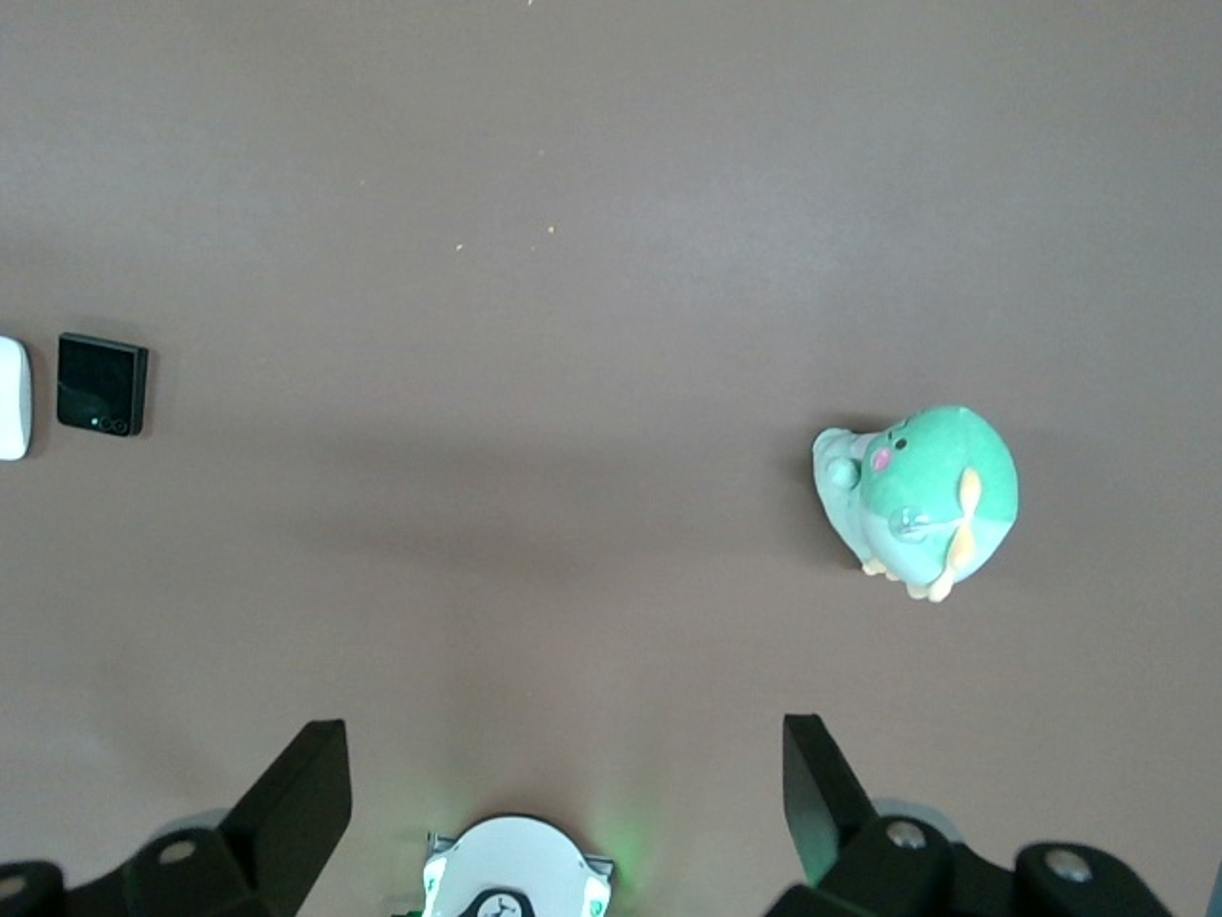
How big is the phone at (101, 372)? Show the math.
Actual size ≈ 8.4 cm
Edge pixels: (96, 430), (104, 339)
Size in the image = √((104 − 96)² + (430 − 339)²) = 91 px
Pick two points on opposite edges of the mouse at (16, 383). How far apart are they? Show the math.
Actual size ≈ 10.9 cm
Edge pixels: (16, 341), (16, 459)
Size in the image = 459 − 341 = 118 px
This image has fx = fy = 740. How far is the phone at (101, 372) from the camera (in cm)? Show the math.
Depth = focal length × actual size ÷ size in the image = 740 × 8.4 ÷ 91 = 68.3 cm
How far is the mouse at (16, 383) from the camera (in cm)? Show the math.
Depth = focal length × actual size ÷ size in the image = 740 × 10.9 ÷ 118 = 68.4 cm
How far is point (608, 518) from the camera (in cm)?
67.3
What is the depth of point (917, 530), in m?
0.484
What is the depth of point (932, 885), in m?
0.094
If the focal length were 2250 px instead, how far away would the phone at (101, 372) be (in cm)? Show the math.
Depth = focal length × actual size ÷ size in the image = 2250 × 8.4 ÷ 91 = 207.7 cm
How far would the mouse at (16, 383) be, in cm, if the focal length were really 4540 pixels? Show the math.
Depth = focal length × actual size ÷ size in the image = 4540 × 10.9 ÷ 118 = 419.4 cm
